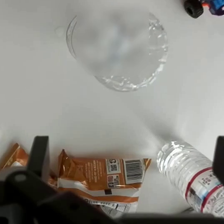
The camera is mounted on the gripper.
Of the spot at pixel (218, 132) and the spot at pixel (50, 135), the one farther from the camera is the spot at pixel (218, 132).
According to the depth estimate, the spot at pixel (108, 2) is 15.8 inches from the camera.
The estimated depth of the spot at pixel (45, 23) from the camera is 15.2 inches.
